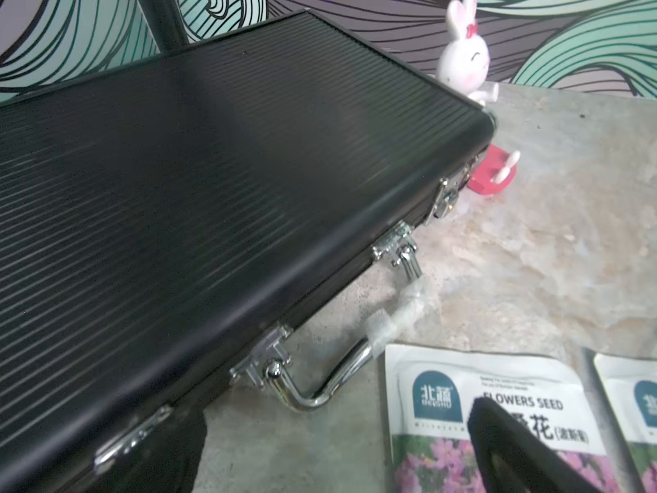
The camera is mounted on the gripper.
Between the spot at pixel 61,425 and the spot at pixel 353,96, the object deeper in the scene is the spot at pixel 353,96.
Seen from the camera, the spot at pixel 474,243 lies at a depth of 200 millimetres.
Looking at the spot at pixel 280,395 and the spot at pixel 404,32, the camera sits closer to the spot at pixel 280,395.
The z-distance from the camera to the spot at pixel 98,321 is 112 millimetres.
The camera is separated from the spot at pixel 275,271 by 123 millimetres.
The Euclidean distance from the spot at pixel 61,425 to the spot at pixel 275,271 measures 84 millimetres.
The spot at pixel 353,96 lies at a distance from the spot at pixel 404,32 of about 219 millimetres.
